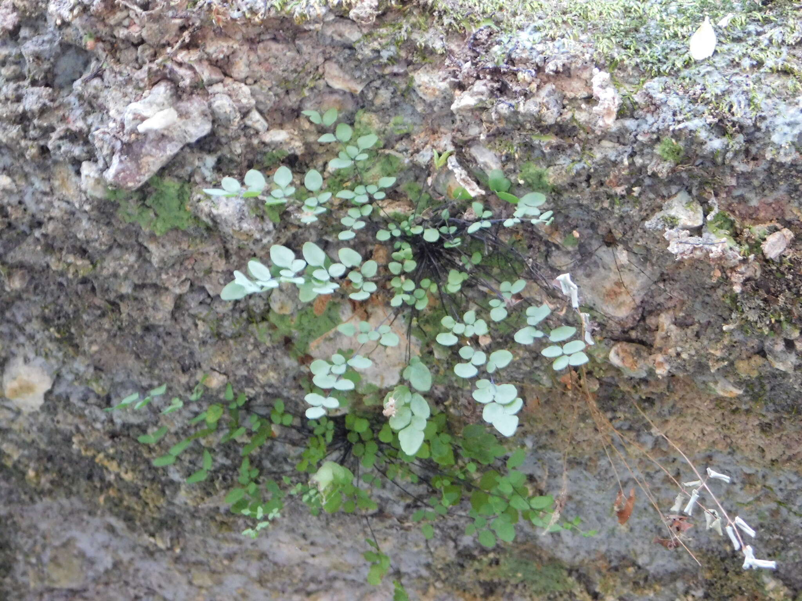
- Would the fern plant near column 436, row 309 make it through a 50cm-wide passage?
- Yes
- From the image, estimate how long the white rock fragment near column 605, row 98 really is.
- That's around 2.4cm.
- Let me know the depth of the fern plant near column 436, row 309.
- I'd estimate 42.1cm.
